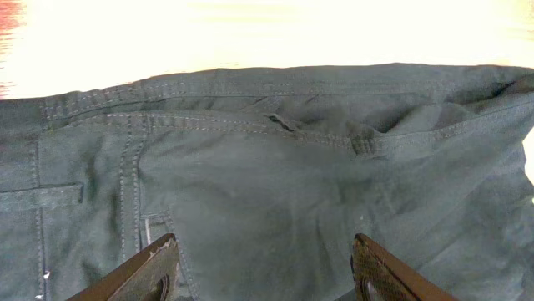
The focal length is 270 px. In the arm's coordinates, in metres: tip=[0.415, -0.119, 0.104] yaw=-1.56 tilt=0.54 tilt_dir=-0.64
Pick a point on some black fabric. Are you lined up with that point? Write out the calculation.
Black fabric: at (275, 167)
Spot straight below the gripper: (212, 190)
Error right in the picture ≈ 0.050 m
Error up in the picture ≈ 0.016 m
Picture right, in the arm's axes = (cos(yaw), sin(yaw)) = (cos(-1.56), sin(-1.56)) = (0.011, -1.000)
Picture up, in the arm's axes = (-sin(yaw), cos(yaw)) = (1.000, 0.011)
Move = error right · picture right + error up · picture up = 0.050 · (0.011, -1.000) + 0.016 · (1.000, 0.011) = (0.017, -0.050) m
Target = tip + move = (0.415, -0.119) + (0.017, -0.050) = (0.432, -0.169) m
Distance to move = √(0.017² + (-0.050)²) = 0.053 m
Lined up (within 0.02 m)? 0.053 ≥ 0.02, so no
